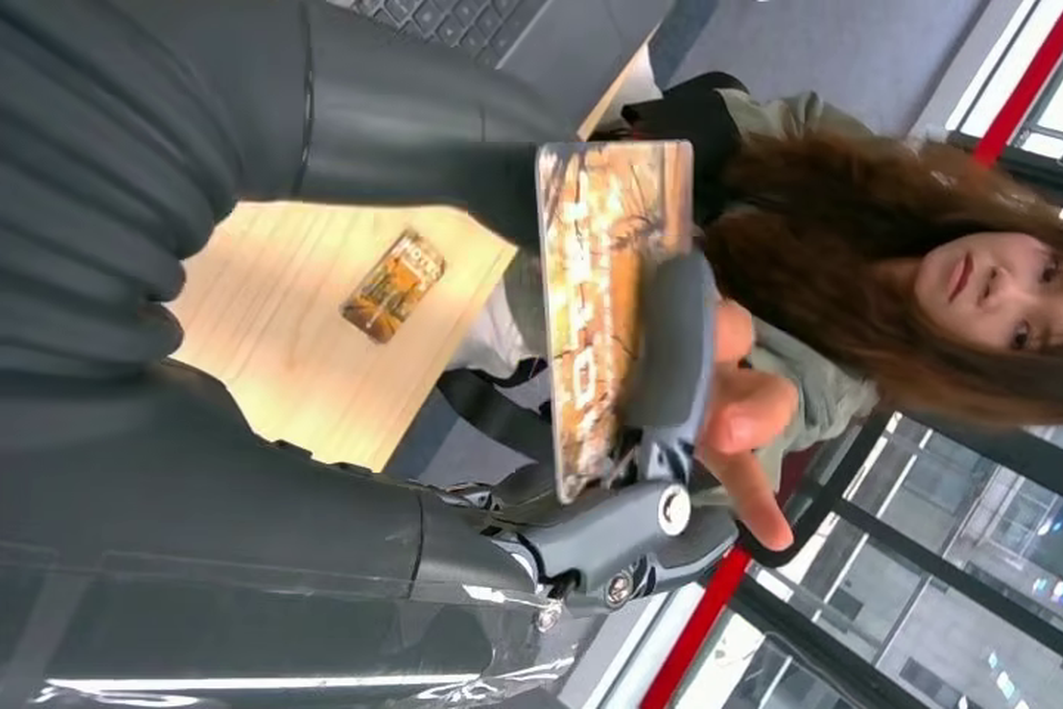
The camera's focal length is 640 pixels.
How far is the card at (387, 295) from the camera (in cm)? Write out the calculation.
Physical size ~ 9.5 cm
Endpoints: (360, 329), (430, 244)
Size in the image = sqrt((430 - 360)**2 + (329 - 244)**2) = 110 px
Depth = focal length * physical size / size in the image = 640 * 9.5 / 110 = 55.3 cm
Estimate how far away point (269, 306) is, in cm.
47.9
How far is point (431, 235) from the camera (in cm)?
56.0
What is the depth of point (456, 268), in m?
0.600
